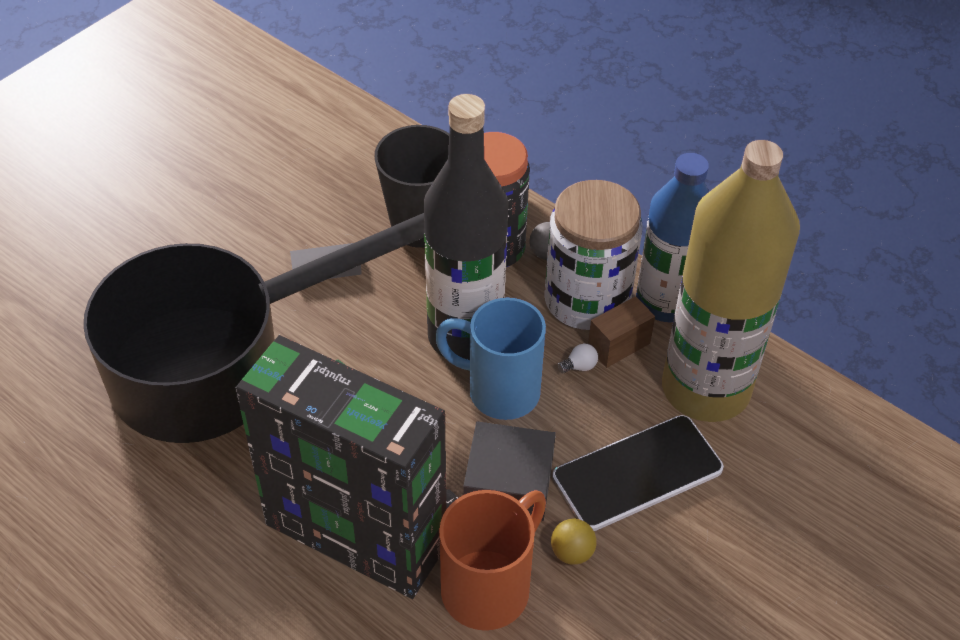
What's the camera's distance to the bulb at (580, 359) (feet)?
The camera is 4.2 feet from the bulb at (580, 359).
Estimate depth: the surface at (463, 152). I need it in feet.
I'd say 3.7 feet.
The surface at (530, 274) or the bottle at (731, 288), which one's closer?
That's the bottle at (731, 288).
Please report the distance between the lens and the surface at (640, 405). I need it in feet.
Looks like 4.2 feet.
